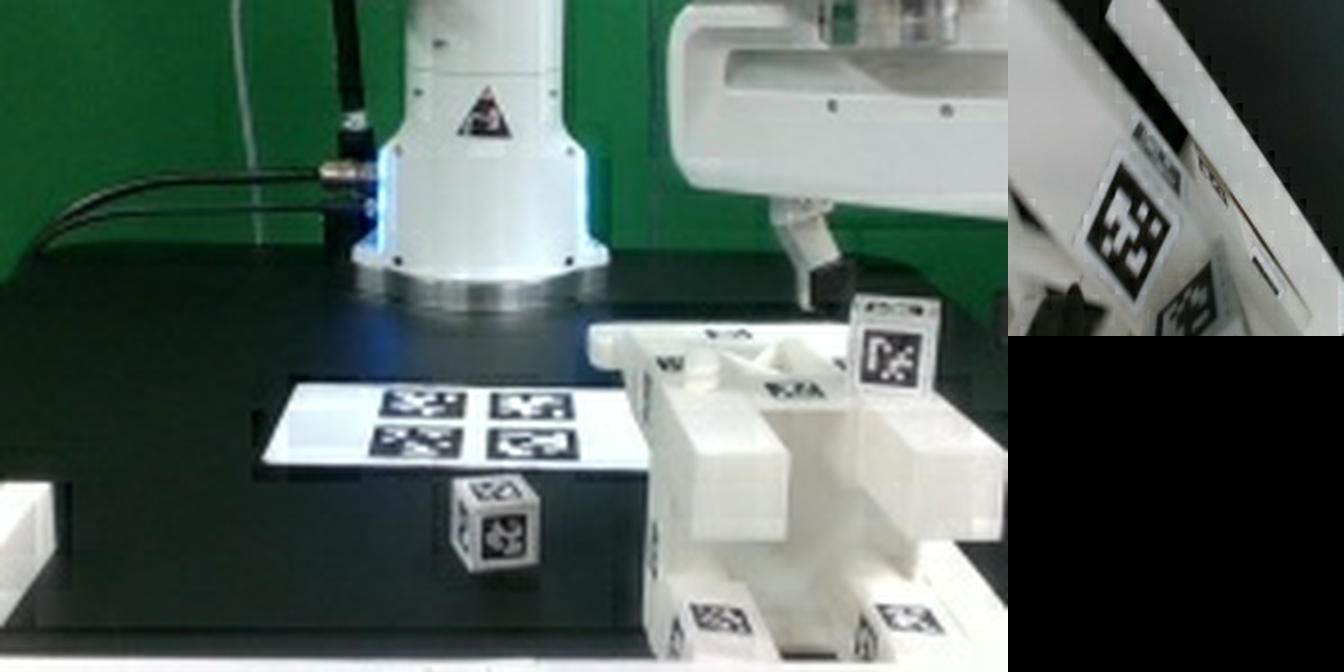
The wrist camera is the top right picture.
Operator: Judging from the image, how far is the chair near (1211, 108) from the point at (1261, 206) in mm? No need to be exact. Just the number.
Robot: 43
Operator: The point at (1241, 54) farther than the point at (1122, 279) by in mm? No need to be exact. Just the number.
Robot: 84
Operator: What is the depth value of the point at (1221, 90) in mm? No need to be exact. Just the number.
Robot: 195
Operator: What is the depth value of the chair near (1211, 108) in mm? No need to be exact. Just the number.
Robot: 168
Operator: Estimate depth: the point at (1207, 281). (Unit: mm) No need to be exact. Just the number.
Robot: 96
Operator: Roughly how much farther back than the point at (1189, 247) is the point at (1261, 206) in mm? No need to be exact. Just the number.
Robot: 70
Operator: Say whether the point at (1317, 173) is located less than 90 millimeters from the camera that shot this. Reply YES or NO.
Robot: NO
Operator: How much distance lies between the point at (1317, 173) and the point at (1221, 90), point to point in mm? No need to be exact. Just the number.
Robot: 71
